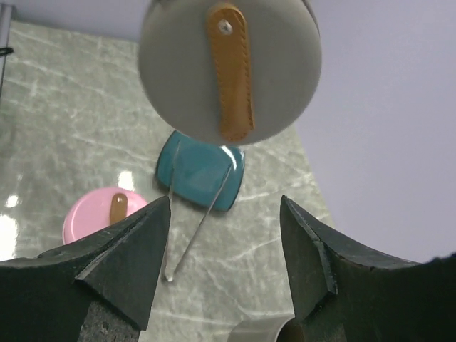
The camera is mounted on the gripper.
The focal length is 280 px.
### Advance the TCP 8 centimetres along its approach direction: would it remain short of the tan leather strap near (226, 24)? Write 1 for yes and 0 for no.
0

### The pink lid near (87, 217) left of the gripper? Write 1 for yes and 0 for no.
1

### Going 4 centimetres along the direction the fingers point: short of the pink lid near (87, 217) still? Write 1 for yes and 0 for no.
1

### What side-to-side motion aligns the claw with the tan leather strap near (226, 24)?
0.2 centimetres to the right

